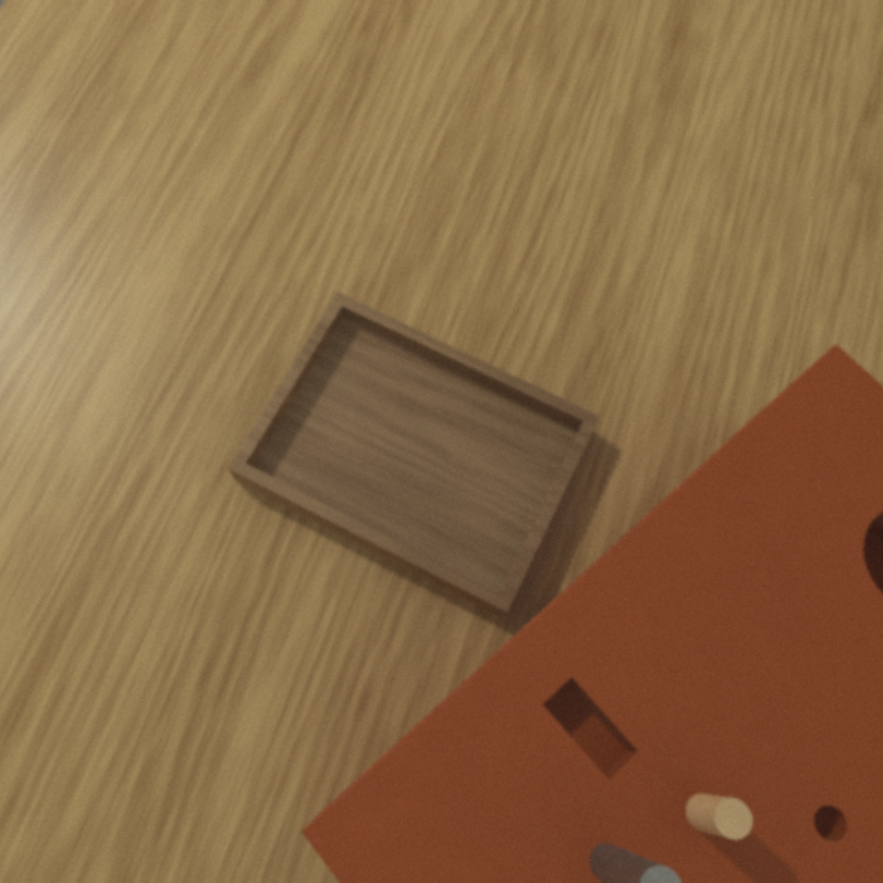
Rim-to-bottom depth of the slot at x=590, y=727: 1 centimetre
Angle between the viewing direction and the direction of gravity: 20 degrees
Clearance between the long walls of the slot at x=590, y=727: 1 centimetre
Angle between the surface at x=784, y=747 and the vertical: 90 degrees
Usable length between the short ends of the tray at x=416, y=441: 9 centimetres
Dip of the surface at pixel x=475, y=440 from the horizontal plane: 0 degrees
